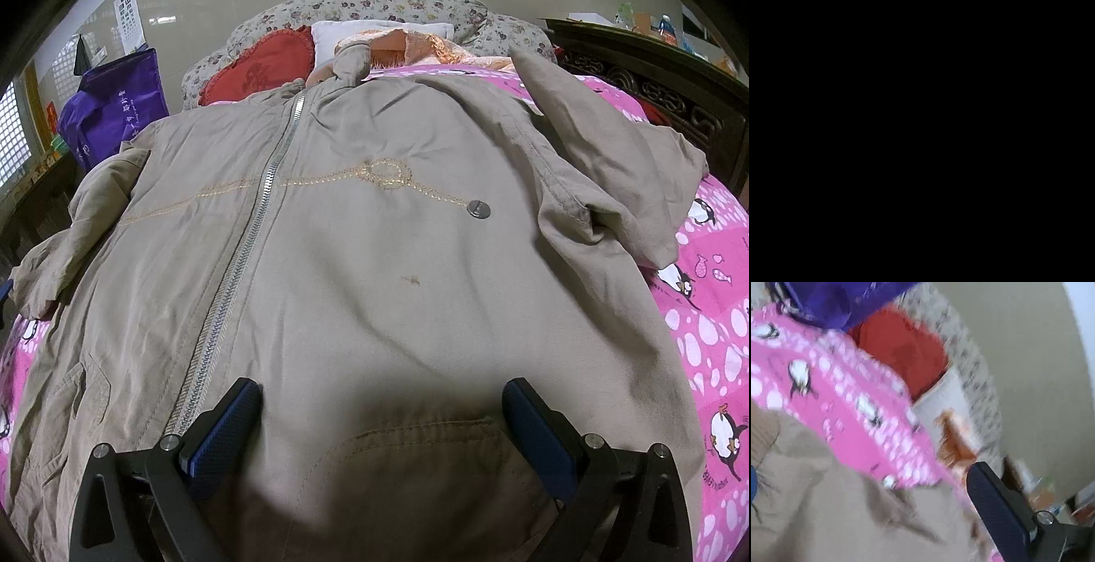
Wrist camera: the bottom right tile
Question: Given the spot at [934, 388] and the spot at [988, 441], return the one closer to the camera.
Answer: the spot at [934, 388]

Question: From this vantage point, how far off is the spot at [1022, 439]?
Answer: 60.4 in

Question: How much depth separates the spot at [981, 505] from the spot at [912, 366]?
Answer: 28.0 in

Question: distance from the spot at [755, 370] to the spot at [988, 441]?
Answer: 44.4 in

